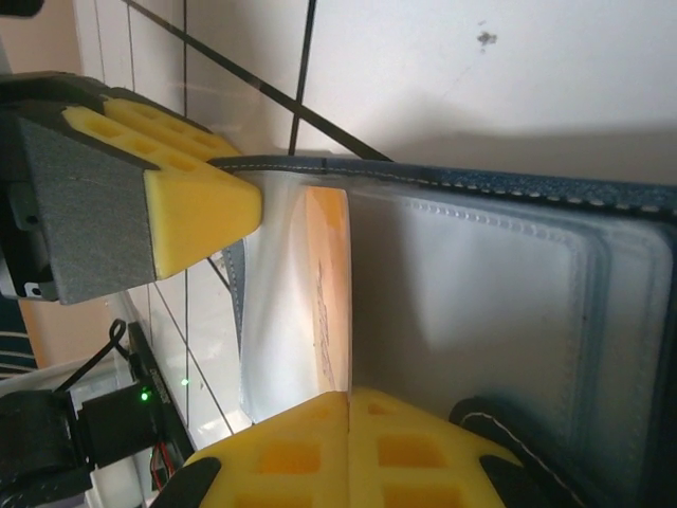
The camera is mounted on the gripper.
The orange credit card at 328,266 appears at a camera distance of 4 in.
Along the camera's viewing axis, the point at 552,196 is 3 in out.
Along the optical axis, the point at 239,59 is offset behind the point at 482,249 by 3 in.
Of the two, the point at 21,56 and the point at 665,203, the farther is the point at 21,56.
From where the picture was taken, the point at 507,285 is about 3 in away.
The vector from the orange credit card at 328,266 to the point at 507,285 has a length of 2 in.
